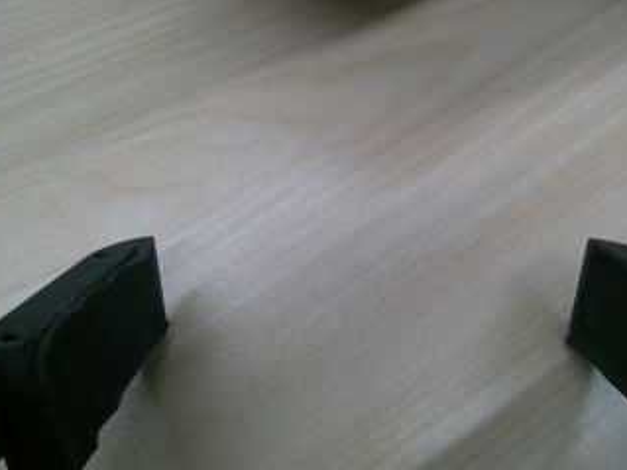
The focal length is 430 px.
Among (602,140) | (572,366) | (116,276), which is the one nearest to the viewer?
(116,276)

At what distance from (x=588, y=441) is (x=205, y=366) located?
0.083m

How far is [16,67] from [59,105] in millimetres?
24

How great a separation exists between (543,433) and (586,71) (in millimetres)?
108

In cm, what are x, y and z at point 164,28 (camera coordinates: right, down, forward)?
(-5.0, -6.9, 14.3)

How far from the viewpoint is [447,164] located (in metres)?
0.116

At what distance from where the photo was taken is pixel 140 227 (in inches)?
4.41

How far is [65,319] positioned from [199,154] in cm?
6.9

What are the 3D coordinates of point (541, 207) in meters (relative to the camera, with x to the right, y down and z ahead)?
(0.060, -0.007, 0.110)

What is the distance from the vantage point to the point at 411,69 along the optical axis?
131 millimetres

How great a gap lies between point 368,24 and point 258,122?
53 mm

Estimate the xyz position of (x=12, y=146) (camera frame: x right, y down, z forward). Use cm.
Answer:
(-8.6, -2.5, 12.5)

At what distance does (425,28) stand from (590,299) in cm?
10.2

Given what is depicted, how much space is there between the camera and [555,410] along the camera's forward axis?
8.9 cm

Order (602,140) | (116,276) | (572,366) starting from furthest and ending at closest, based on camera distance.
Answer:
1. (602,140)
2. (572,366)
3. (116,276)

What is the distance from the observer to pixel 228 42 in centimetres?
14.0

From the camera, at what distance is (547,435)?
0.087 m

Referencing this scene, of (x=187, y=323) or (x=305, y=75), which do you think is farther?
(x=305, y=75)

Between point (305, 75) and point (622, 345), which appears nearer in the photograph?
point (622, 345)

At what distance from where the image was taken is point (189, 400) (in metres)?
0.094

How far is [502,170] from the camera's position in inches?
4.52

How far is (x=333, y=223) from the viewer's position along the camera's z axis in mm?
110

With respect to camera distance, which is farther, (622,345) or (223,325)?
(223,325)
